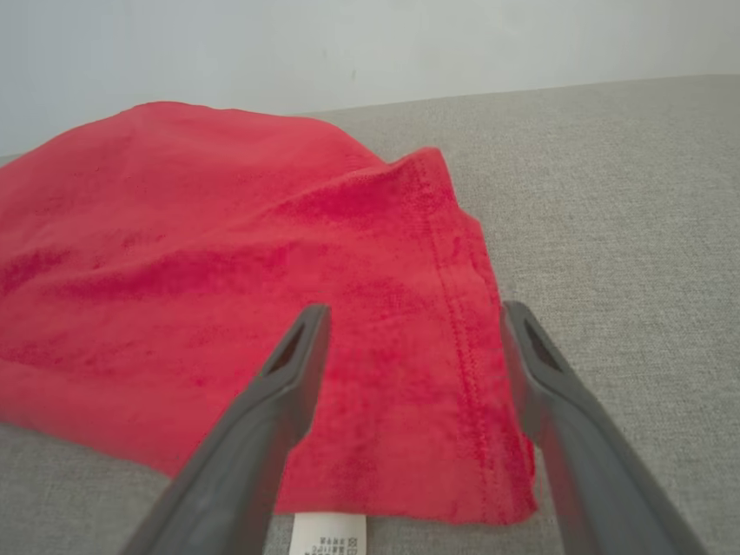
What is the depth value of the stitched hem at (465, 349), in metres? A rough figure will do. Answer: 0.16
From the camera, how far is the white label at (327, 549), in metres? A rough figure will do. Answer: 0.13
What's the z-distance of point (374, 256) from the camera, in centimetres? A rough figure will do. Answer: 21
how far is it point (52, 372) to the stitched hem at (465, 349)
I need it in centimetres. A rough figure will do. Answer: 19
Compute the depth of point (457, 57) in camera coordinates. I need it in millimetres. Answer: 573
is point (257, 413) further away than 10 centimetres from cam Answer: no
